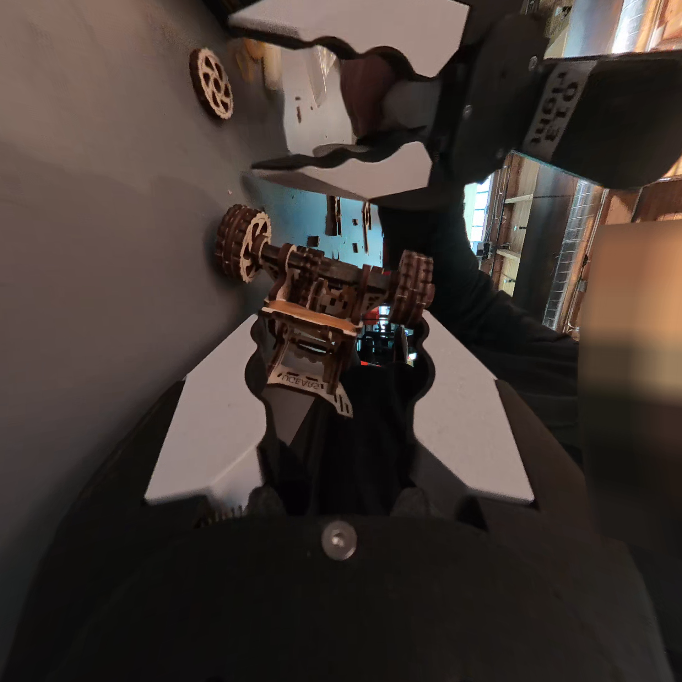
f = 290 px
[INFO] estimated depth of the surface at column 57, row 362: 0.071 m
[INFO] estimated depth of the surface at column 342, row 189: 0.153 m
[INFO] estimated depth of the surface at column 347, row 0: 0.108 m
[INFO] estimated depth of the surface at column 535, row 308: 3.846 m
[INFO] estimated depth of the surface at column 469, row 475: 0.063 m
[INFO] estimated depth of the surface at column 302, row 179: 0.143 m
